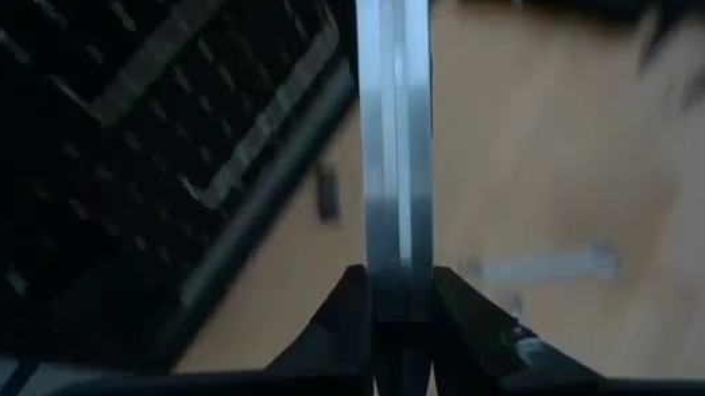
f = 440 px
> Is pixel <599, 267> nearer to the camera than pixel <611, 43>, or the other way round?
pixel <599, 267>
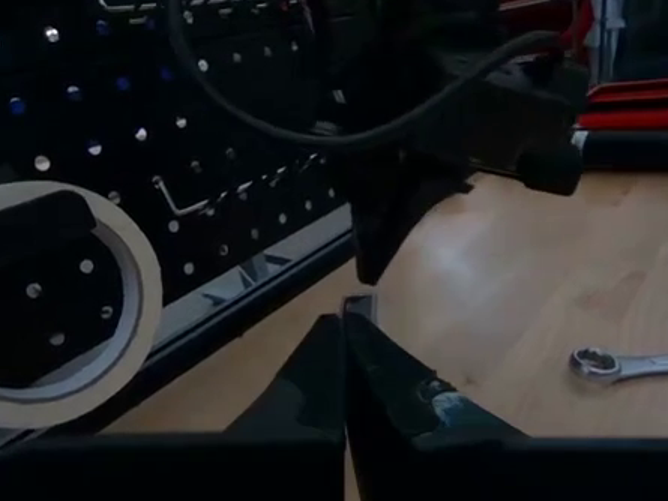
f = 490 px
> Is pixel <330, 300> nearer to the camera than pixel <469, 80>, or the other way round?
pixel <469, 80>
